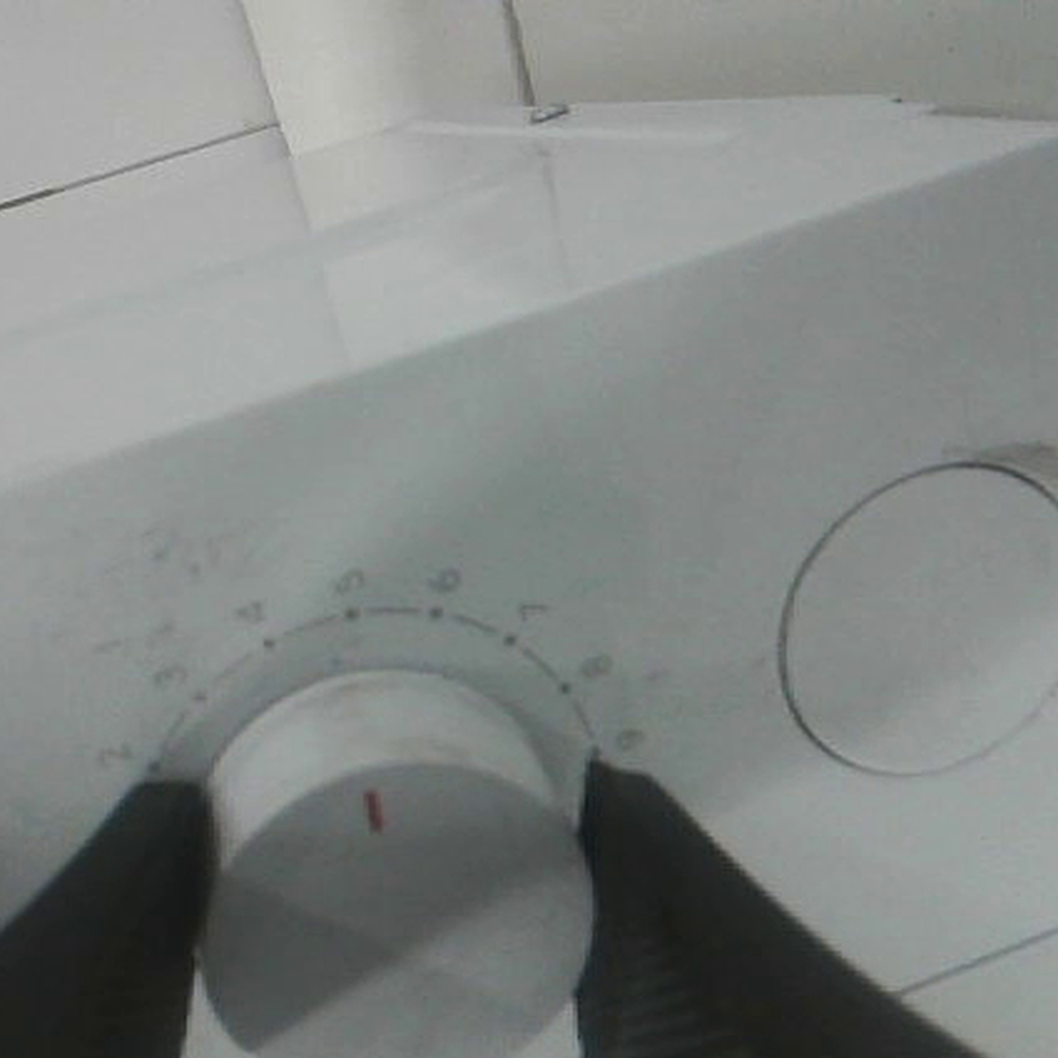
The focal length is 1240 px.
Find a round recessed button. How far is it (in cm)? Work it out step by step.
Location: (937, 626)
Opposite edges: (827, 752), (1042, 484)
Size in pixels = √((1042 − 827)² + (752 − 484)²) = 344 px
Real size ≈ 3.5 cm
Depth = focal length × real size / size in pixels = 1240 × 3.5 / 344 = 12.6 cm
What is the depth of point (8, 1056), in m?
0.072
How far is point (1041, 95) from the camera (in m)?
0.157
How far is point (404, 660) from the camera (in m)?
0.122
